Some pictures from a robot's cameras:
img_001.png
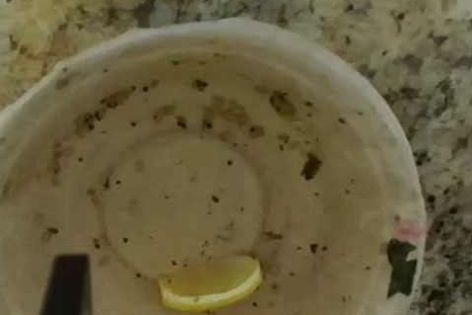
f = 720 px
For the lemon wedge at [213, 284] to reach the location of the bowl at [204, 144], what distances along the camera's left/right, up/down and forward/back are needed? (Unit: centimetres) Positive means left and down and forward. [0.6, -7.1, -1.4]
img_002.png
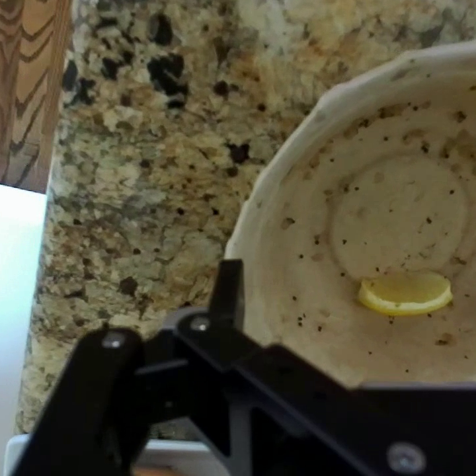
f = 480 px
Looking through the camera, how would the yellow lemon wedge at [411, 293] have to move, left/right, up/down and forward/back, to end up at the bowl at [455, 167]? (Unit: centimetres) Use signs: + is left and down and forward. [-2.2, -7.2, -1.3]
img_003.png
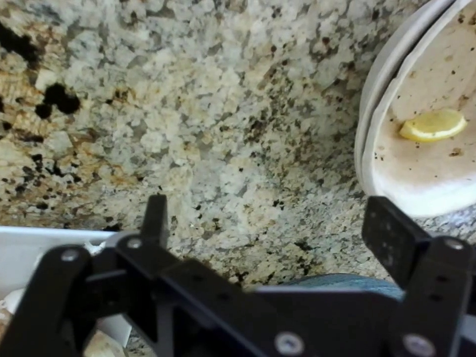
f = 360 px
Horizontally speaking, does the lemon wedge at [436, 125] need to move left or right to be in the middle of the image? left
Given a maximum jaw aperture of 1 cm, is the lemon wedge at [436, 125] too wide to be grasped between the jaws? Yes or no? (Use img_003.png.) Yes.
